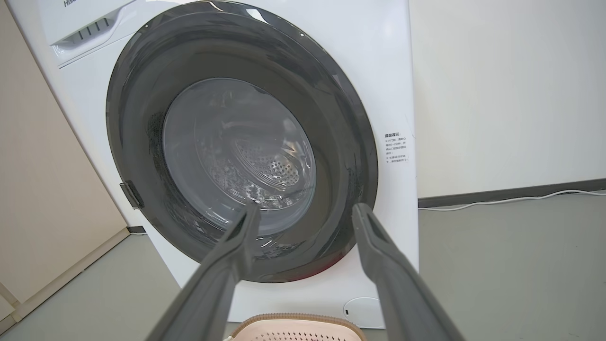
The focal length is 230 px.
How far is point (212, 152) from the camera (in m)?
0.427
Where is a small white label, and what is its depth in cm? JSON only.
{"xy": [396, 140], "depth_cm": 30.8}
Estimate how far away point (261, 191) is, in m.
0.440
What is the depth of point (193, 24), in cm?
27.7
